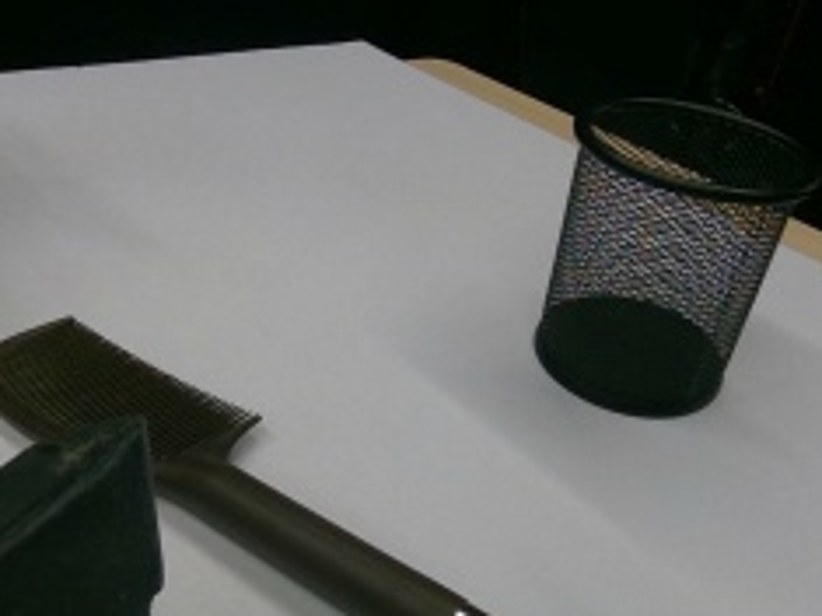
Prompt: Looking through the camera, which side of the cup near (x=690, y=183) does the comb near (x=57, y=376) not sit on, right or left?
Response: Right

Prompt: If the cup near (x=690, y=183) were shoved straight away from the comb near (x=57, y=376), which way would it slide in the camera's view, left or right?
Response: Right

